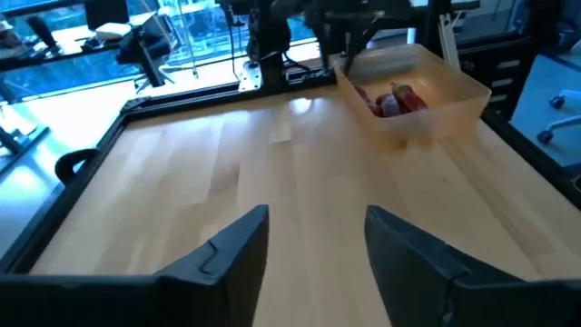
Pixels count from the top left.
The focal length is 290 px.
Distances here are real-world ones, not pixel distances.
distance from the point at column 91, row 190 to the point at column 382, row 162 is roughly 20 inches
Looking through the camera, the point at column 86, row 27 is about 77 inches away.
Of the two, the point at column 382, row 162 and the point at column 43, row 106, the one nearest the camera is the point at column 382, row 162.
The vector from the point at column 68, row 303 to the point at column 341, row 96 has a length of 25 inches.
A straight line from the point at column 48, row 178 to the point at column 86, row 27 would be 44 inches long.
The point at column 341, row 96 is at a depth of 25 inches.
